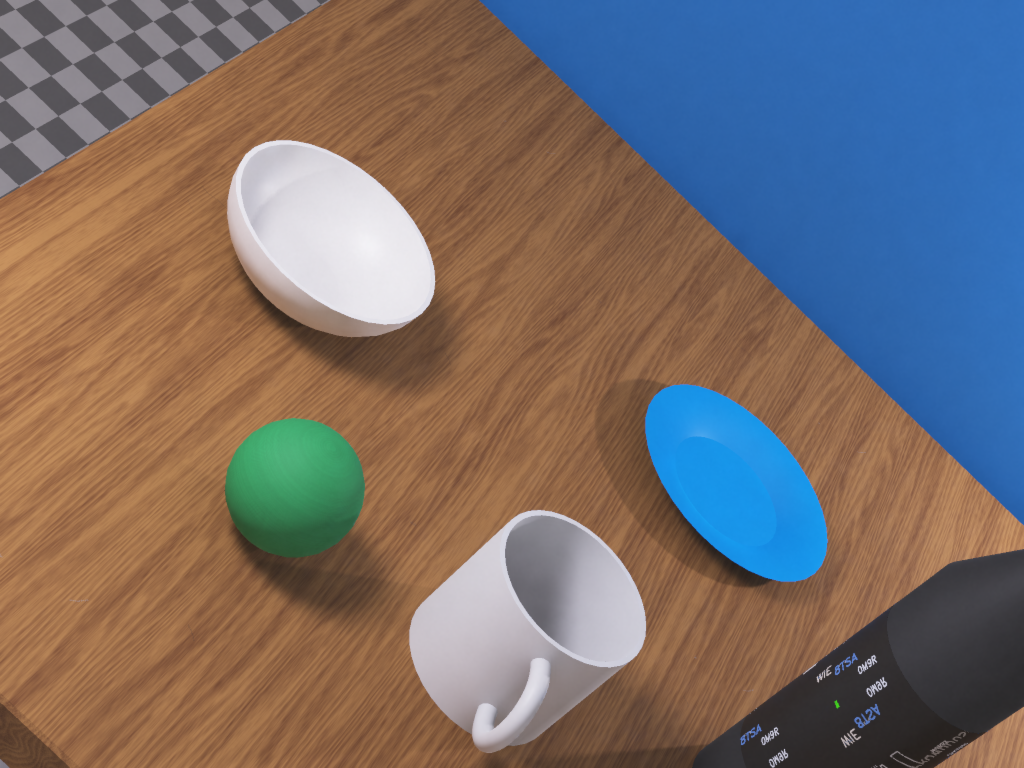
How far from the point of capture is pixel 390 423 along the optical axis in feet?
3.54

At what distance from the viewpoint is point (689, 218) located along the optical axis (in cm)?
143.6

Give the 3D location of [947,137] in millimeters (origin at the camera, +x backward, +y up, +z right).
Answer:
(-1387, 173, 305)

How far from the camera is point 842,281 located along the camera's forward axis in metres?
1.46

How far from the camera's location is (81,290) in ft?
3.26

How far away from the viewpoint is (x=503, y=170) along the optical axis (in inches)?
51.84

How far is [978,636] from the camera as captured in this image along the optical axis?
0.93 m

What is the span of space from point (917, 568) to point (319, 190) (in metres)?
0.49

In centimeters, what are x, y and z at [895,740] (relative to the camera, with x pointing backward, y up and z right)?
(-96.7, -17.4, 18.7)

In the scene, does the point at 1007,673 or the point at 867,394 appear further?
the point at 867,394

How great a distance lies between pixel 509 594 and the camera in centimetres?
93.1

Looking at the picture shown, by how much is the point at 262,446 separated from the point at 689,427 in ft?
1.30

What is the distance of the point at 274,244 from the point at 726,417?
33.4 centimetres

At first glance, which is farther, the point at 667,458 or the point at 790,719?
the point at 667,458

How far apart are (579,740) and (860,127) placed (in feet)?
1.89

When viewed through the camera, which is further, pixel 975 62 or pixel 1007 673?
pixel 975 62

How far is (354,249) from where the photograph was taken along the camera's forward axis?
1138 millimetres
